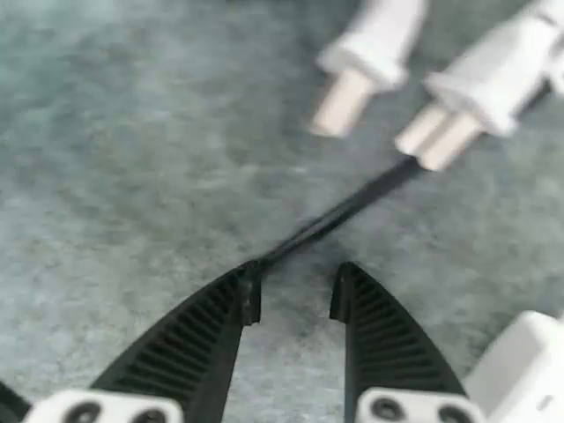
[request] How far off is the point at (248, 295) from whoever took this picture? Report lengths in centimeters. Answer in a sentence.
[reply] The camera sees the point at (248, 295) at a depth of 11.3 centimeters.
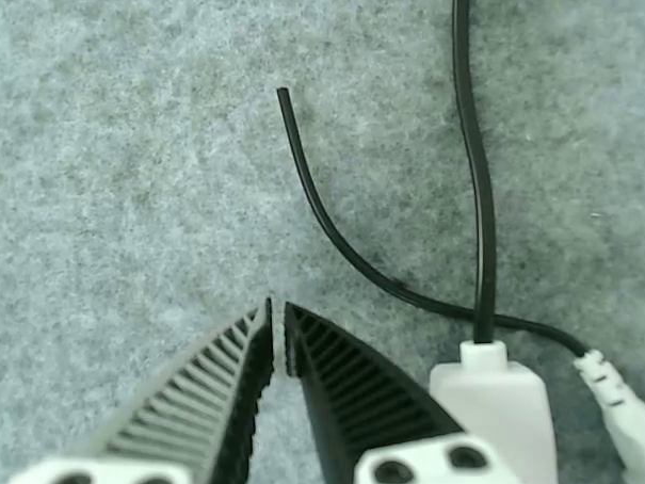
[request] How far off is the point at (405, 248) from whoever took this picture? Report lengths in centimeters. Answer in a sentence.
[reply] The camera sees the point at (405, 248) at a depth of 13.8 centimeters.
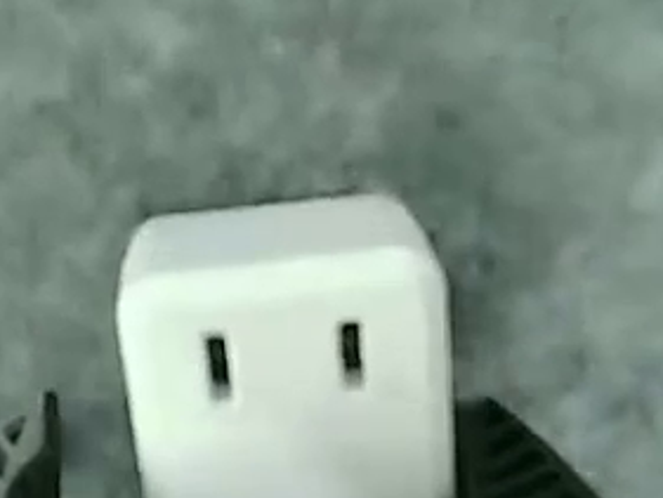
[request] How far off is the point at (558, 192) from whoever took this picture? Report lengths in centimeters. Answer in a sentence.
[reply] The camera sees the point at (558, 192) at a depth of 12.6 centimeters.
